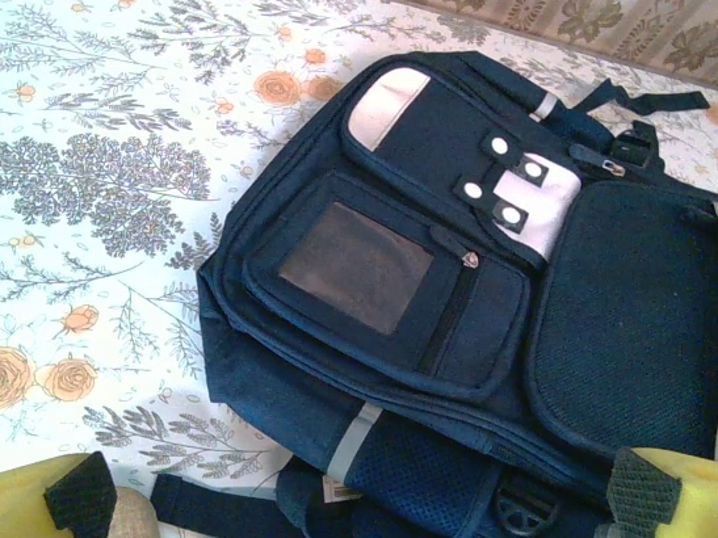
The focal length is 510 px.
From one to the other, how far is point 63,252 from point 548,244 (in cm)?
33.4

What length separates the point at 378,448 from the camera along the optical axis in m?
0.270

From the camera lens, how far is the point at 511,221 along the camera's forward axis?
0.373m

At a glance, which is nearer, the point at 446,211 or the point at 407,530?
the point at 407,530

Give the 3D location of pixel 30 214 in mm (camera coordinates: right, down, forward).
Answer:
(-223, -37, 343)

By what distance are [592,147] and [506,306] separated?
213 millimetres

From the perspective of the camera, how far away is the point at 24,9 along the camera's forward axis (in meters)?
0.418

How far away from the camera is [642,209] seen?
38.6 cm

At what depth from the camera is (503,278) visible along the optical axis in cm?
33.8

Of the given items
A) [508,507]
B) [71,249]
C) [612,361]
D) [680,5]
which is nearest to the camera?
[508,507]

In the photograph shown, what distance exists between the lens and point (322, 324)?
29.2 centimetres

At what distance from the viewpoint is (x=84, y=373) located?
12.10 inches

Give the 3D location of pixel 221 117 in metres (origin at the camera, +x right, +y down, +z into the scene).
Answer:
(-0.112, -0.123, 0.418)

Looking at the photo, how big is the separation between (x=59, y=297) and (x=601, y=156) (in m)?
0.426

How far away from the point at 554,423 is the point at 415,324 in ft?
0.304

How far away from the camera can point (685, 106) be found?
57.5cm

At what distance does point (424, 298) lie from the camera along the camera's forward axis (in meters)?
0.319

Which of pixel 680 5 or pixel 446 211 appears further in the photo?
pixel 680 5

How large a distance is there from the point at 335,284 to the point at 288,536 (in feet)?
0.480

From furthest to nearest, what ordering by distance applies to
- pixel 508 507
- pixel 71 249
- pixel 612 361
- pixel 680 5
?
1. pixel 680 5
2. pixel 71 249
3. pixel 612 361
4. pixel 508 507

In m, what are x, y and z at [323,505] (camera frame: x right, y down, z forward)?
(-0.020, 0.133, 0.282)

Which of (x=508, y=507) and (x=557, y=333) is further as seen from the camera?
(x=557, y=333)

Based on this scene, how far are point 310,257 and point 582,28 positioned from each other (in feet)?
1.569
